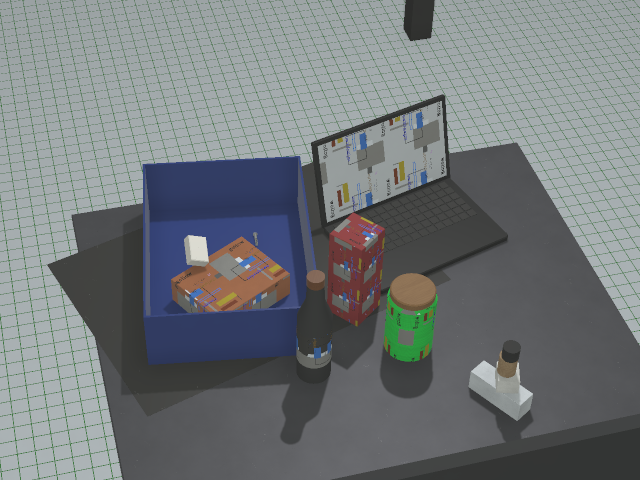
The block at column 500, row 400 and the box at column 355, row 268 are 0.33 m apart.
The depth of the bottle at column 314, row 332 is 2.10 m.
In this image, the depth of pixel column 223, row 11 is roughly 4.49 m.
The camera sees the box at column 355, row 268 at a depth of 2.20 m.
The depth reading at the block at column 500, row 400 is 2.15 m.
